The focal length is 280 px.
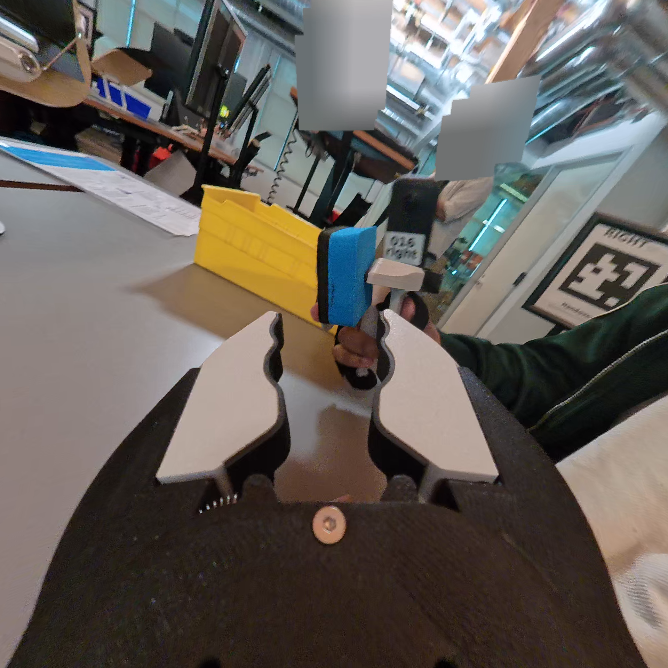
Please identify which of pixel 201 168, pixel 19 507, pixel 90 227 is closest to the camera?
pixel 19 507

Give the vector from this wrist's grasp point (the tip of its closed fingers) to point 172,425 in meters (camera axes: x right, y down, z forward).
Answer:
(-0.040, 0.033, -0.071)

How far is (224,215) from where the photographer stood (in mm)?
354

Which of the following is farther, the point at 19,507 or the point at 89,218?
the point at 89,218

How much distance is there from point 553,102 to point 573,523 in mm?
4162

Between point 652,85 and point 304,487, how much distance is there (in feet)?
10.493

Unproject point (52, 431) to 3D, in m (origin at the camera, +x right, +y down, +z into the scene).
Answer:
(-0.145, 0.050, 0.144)

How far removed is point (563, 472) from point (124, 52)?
112.31 inches

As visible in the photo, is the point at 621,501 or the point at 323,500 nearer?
the point at 323,500

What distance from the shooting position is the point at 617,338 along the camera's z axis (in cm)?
33.4

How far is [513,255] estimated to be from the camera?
3317mm

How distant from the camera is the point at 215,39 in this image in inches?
35.57

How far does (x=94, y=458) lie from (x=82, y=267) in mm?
212

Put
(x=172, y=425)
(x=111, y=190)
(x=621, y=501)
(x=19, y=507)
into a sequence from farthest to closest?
(x=111, y=190) → (x=621, y=501) → (x=19, y=507) → (x=172, y=425)

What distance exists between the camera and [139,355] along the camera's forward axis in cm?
21.3

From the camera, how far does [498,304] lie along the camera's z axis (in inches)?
124.72

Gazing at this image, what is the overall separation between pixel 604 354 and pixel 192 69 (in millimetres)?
1295

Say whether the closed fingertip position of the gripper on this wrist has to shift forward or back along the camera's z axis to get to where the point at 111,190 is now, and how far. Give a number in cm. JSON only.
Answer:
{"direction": "forward", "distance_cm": 33.1}

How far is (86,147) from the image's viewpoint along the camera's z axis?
342.7cm

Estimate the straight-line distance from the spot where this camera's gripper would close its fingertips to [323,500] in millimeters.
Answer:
127

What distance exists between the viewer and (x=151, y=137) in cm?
222.3

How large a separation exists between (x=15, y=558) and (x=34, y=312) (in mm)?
166

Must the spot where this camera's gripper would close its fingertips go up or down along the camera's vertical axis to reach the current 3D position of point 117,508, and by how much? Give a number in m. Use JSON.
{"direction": "down", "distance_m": 0.044}

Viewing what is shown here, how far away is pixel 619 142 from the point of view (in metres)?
2.481

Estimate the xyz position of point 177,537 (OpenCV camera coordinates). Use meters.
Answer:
(-0.027, 0.035, 0.048)

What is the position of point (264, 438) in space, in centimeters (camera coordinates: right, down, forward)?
(-1.7, 2.6, 6.9)

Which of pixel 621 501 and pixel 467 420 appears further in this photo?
pixel 621 501
